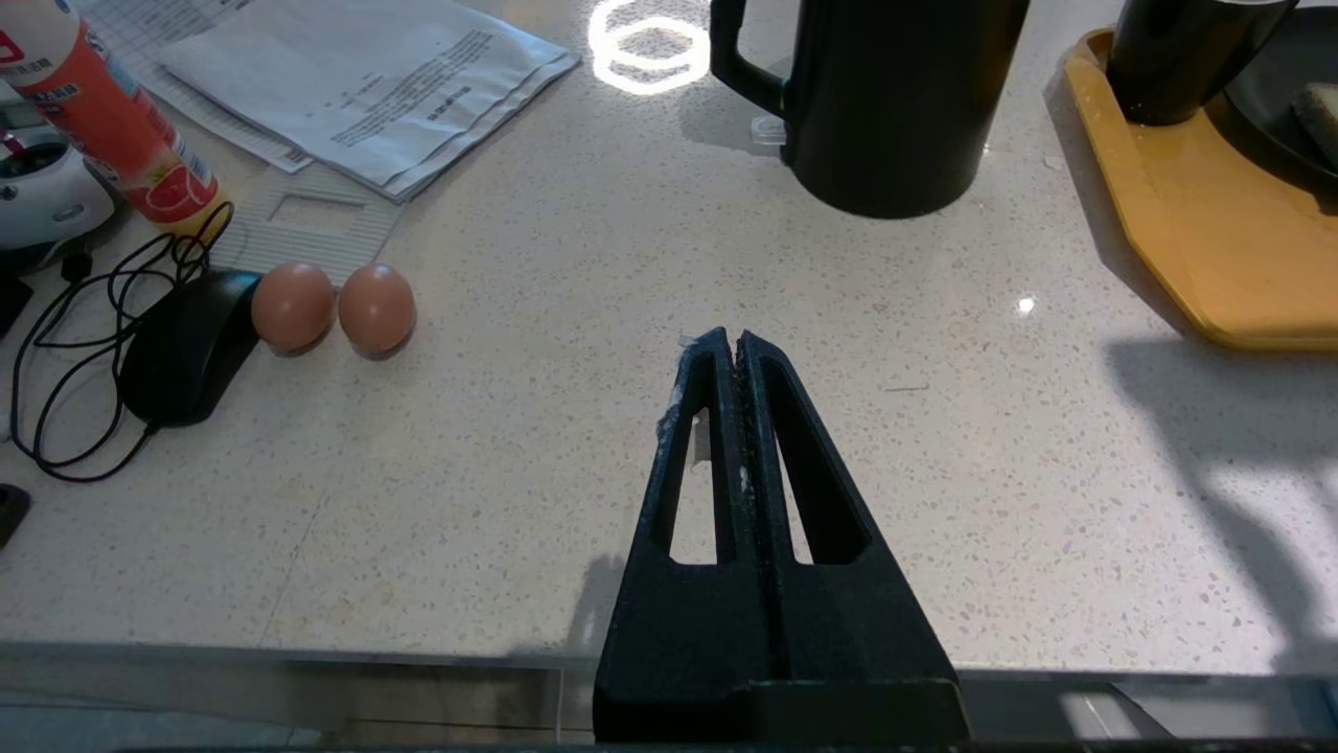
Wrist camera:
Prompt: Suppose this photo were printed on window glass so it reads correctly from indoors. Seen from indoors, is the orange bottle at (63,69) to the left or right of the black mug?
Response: left

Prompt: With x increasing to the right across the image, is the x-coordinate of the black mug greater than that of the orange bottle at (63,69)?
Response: yes

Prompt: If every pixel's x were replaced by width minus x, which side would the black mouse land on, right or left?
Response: right

